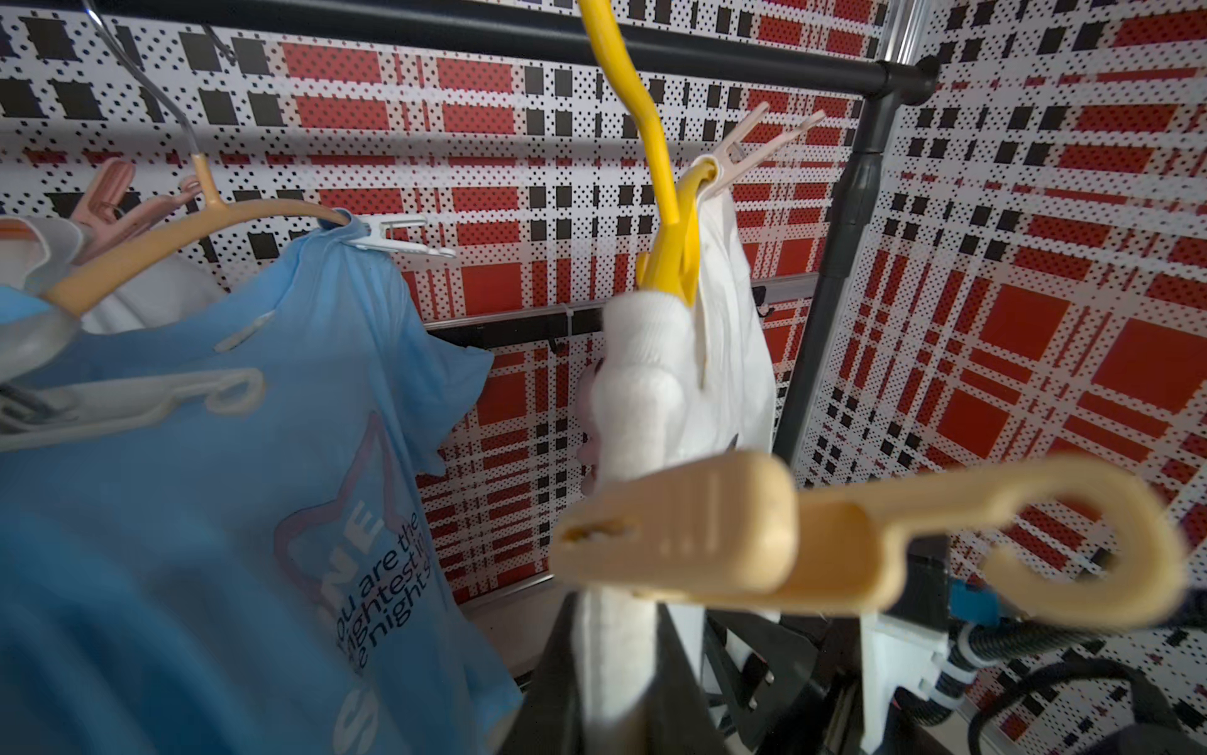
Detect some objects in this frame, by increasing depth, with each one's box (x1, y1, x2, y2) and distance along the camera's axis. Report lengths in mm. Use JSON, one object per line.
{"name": "black metal clothes rack", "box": [96, 0, 939, 465], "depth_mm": 184}
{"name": "light blue t-shirt", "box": [0, 220, 519, 755], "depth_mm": 188}

